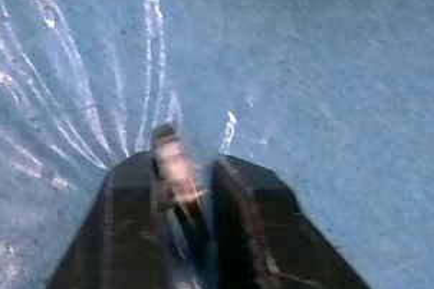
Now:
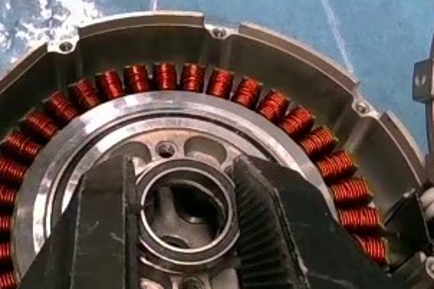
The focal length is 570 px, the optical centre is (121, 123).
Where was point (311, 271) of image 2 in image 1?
on the gripper
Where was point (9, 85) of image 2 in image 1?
out of view
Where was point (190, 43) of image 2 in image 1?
out of view
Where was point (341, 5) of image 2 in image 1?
out of view
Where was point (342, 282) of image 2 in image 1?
on the gripper
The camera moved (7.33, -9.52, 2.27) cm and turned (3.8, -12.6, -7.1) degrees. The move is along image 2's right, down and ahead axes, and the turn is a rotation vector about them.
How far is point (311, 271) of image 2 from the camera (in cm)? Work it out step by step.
Same point in image 1: it moves with the camera, so can't triangulate
Depth by eye ~ 6.6 cm
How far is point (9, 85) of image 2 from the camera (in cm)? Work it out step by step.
Same point in image 1: out of view, so can't triangulate
Depth by eye ~ 11.7 cm
